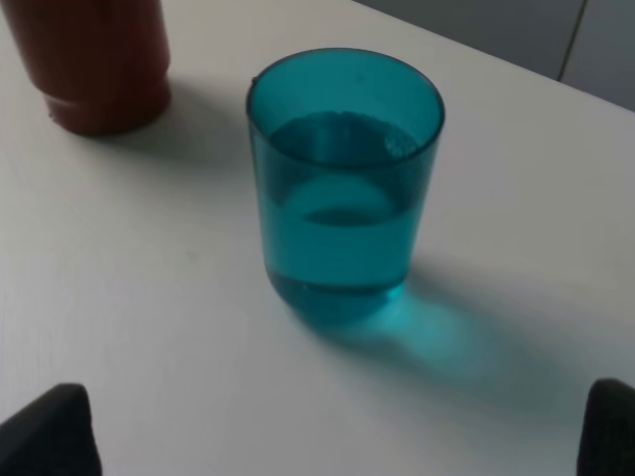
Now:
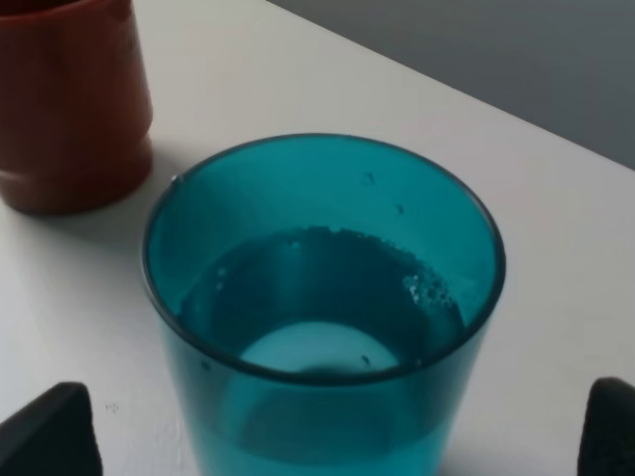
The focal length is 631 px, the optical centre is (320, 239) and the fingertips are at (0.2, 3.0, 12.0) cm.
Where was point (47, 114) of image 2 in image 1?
[103, 54]
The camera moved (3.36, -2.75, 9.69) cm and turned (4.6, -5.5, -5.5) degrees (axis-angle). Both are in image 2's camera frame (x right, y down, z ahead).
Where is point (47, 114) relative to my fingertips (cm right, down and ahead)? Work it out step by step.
In image 1: (103, 54)
Lens distortion: small
Without the rotation = (103, 54) rotated by (-4.6, 5.5, 5.5) degrees = (188, 96)
Parallax in x = 188 - 47 = 141 px
Pixels from centre = 188 - 320 = -132 px
Depth = (focal length * move right - pixels from centre * move ahead) / parallax = (631 * 3.36 - (-132) * 9.69) / 141 = (2120.16 - (-1279.08)) / 141 = 3399.24 / 141 = 24.1 cm
Right of the camera = (x - centre x) * depth / focal length = (47 - 320) * 24.1 / 631 = -10.4 cm
Down from the camera = (y - centre y) * depth / focal length = (114 - 239) * 24.1 / 631 = -4.8 cm
From the fingertips = (right, down, depth) - fingertips = (-10.4, -4.8, 24.1) - (0.2, 3.0, 12.0) = (-10.6, -7.8, 12.1) cm
If I closed now, would that point be between the fingertips? no
